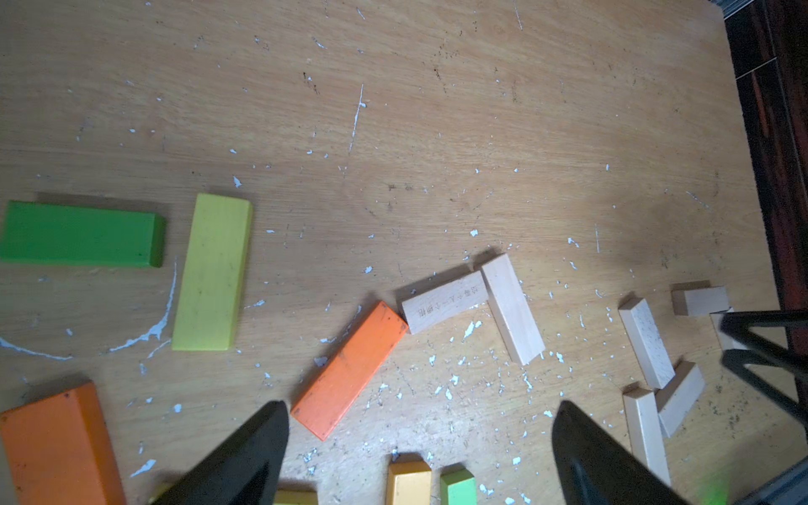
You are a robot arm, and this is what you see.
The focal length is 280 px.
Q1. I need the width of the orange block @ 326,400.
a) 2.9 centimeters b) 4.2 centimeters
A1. a)

